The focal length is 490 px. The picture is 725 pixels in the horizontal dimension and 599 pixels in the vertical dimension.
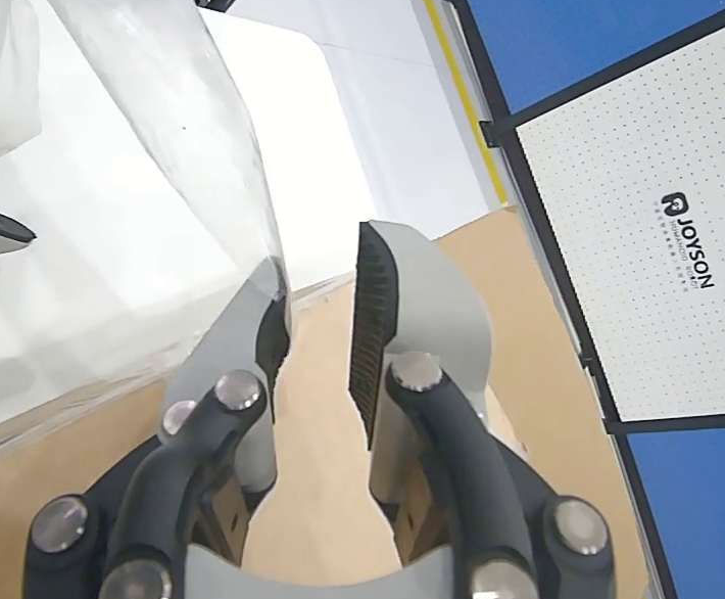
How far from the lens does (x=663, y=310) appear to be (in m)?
2.119

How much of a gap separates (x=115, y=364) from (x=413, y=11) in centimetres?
209.4

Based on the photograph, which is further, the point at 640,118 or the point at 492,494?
the point at 640,118

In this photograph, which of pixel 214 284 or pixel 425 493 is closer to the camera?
pixel 425 493

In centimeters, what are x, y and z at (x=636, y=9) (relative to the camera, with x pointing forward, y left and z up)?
(183.1, -108.4, 111.8)

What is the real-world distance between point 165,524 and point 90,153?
314mm

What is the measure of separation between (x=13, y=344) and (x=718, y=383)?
2453 mm

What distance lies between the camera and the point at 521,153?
90.09 inches

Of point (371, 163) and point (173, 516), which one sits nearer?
point (173, 516)

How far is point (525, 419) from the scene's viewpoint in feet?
1.005

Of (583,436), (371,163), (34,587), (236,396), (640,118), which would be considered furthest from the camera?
(640,118)

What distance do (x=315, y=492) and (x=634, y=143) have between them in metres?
2.240

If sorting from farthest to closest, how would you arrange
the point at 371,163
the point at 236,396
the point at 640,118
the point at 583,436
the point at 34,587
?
the point at 640,118
the point at 371,163
the point at 583,436
the point at 236,396
the point at 34,587

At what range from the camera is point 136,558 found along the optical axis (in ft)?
0.207

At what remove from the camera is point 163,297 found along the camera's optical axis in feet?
1.087

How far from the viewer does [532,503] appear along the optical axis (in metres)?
0.077

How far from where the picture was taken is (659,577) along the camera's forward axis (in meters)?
2.426

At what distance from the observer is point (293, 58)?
18.59 inches

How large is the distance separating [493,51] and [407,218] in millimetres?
1180

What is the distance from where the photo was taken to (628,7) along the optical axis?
6.046 feet

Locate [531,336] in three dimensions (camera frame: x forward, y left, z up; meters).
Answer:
(0.330, -0.107, -0.029)

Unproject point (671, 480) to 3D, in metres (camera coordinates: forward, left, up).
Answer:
(2.286, -1.353, -0.822)

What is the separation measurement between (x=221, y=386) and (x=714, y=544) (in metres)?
2.849
